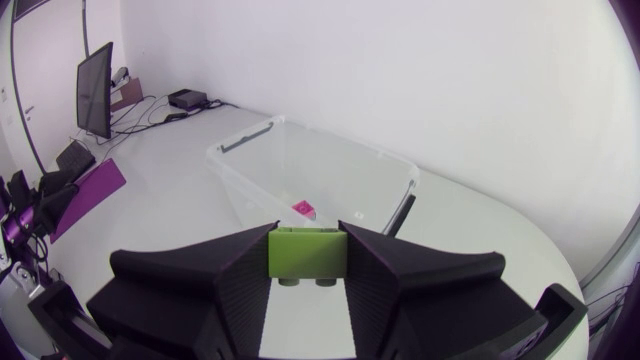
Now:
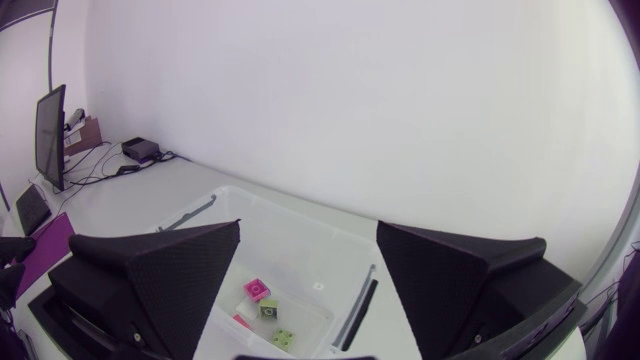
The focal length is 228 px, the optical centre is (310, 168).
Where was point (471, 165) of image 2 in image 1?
[503, 121]
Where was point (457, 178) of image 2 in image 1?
[490, 132]
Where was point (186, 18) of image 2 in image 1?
out of view
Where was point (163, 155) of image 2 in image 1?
[211, 103]
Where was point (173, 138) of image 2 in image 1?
[220, 88]
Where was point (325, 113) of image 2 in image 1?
[371, 61]
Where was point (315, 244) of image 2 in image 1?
[361, 166]
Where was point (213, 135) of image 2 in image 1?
[262, 82]
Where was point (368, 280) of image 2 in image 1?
[406, 195]
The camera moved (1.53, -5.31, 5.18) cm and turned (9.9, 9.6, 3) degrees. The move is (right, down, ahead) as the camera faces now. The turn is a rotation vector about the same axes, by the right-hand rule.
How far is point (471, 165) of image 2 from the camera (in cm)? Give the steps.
In image 1: (503, 121)
Lens distortion: too large to triangulate
Estimated depth ≈ 44.6 cm
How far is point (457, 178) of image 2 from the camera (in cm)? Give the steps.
In image 1: (490, 132)
Lens distortion: too large to triangulate
Estimated depth ≈ 47.3 cm
